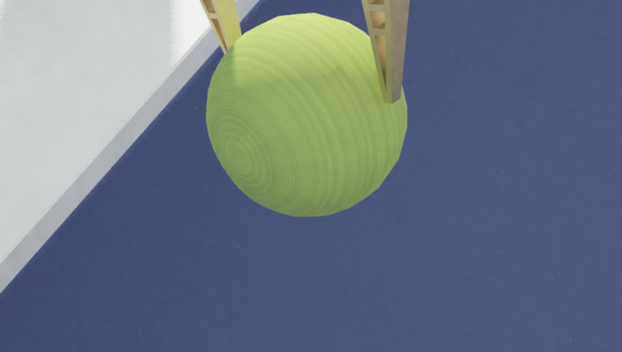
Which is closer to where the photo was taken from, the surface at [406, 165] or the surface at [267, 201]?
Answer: The surface at [267, 201].
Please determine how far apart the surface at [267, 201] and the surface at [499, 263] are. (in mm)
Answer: Approx. 947 mm.
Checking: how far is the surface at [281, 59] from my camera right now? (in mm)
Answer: Approx. 265 mm.
